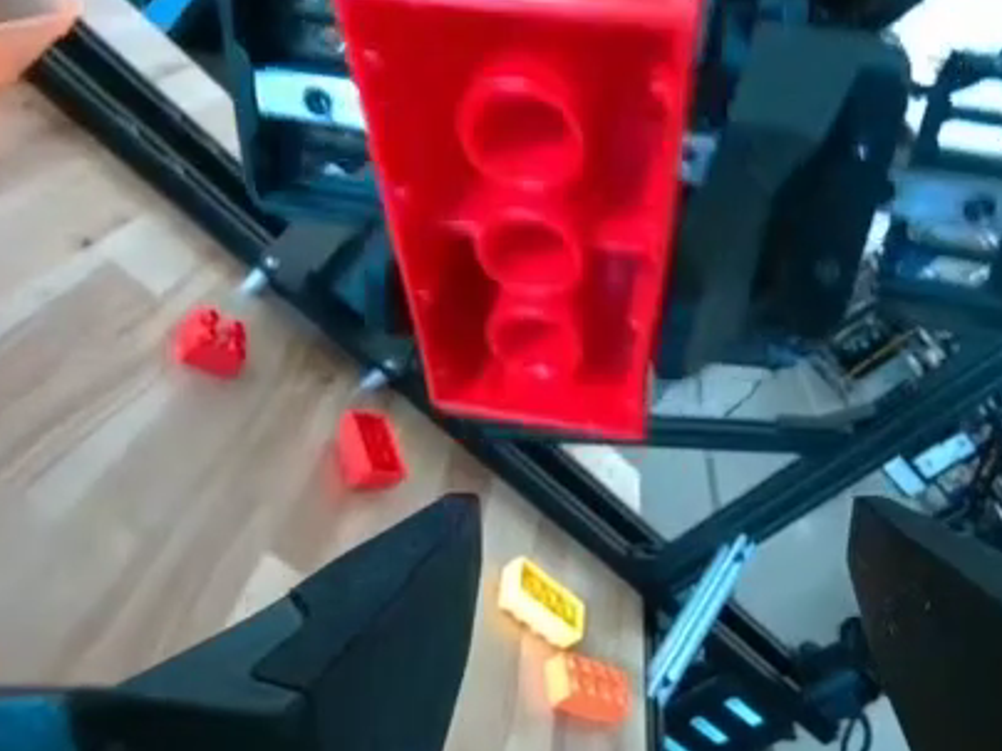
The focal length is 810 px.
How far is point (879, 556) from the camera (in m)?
0.097
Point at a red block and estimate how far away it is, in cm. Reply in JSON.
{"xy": [368, 442], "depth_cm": 51.9}
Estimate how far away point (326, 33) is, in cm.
18.3
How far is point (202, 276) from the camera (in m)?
0.522
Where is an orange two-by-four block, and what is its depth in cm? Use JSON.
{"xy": [589, 690], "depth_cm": 54.2}
